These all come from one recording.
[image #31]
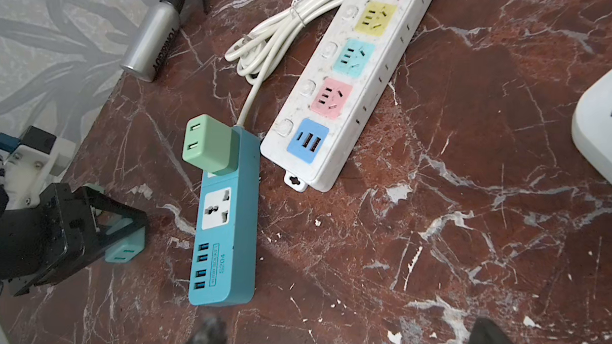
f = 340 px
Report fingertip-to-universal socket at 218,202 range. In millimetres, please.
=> 267 mm
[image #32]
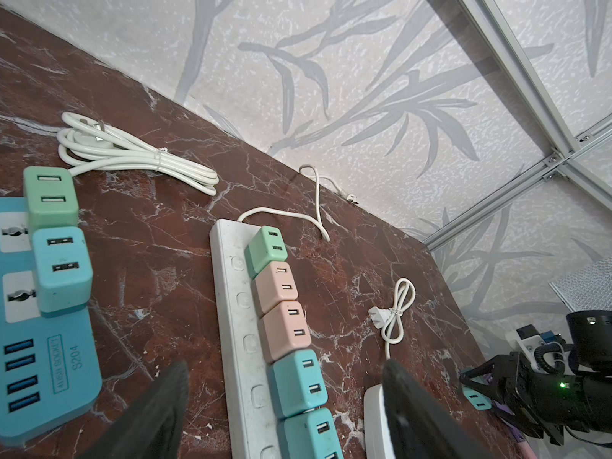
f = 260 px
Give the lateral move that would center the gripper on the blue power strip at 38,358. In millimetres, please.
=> 155 mm to the left
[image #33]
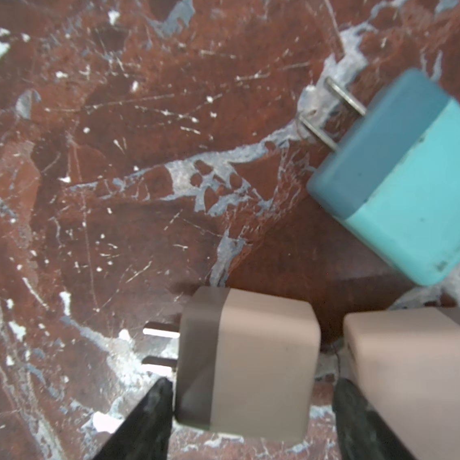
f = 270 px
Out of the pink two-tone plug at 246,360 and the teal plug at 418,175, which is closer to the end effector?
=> the pink two-tone plug
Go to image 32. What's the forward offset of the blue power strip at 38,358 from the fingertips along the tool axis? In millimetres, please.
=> 52 mm
